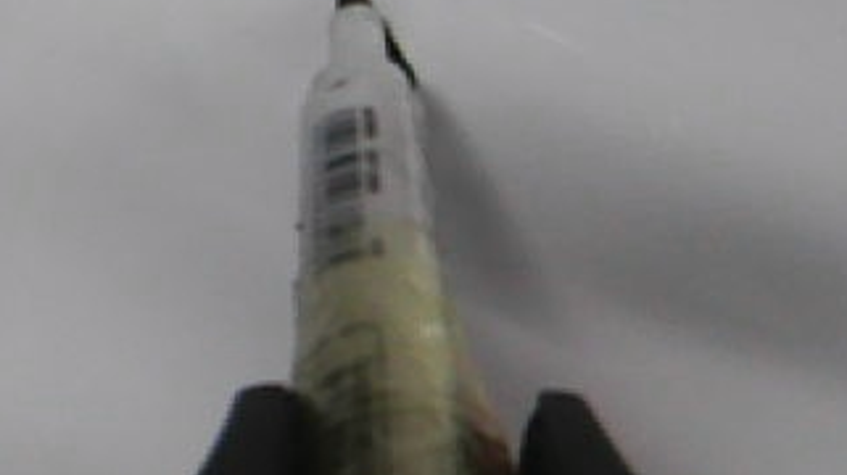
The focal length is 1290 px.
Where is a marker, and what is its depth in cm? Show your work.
Pixel: (410, 457)
Opposite edges: (304, 396), (481, 393)
Span in the image = sqrt((481 - 304)**2 + (396 - 393)**2) = 177 px
Physical span ~ 1.4 cm
Distance = focal length * physical span / span in the image = 1290 * 1.4 / 177 = 10.2 cm
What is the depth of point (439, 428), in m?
0.097
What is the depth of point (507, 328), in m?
0.175
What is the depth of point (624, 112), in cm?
16.0
